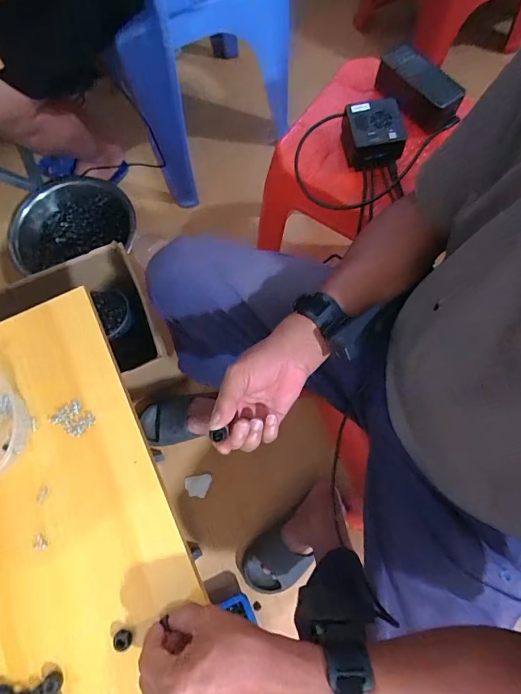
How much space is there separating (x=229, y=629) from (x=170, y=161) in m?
0.939

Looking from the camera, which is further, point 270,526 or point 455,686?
point 270,526

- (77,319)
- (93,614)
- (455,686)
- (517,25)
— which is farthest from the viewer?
(517,25)

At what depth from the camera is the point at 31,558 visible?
40.5 cm

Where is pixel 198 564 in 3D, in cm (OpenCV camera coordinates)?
(-13.1, 46.3, 81.7)

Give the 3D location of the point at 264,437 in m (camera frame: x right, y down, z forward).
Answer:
(0.004, 0.093, 0.394)

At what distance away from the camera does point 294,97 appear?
45.04 inches

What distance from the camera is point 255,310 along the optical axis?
51.2 cm

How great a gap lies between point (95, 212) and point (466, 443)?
1.004 m

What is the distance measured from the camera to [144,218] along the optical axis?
3.357 ft

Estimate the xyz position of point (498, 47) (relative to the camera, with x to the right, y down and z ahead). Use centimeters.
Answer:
(64.7, -81.5, 102.4)

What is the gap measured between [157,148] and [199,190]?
16.8 cm

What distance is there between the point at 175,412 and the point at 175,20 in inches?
29.81

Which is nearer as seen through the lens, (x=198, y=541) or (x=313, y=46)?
(x=198, y=541)

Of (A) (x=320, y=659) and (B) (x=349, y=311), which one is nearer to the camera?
(A) (x=320, y=659)

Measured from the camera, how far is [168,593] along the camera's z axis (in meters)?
0.388

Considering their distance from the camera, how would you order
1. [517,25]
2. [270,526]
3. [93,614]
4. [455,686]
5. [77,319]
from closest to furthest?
[455,686] < [93,614] < [77,319] < [270,526] < [517,25]

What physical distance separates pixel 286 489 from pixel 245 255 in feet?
1.822

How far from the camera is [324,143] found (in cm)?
55.5

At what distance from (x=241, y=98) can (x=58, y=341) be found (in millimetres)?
1003

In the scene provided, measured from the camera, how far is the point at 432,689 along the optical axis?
0.959 feet

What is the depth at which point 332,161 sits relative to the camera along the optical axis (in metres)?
0.556

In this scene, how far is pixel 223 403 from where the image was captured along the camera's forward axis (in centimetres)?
36.6
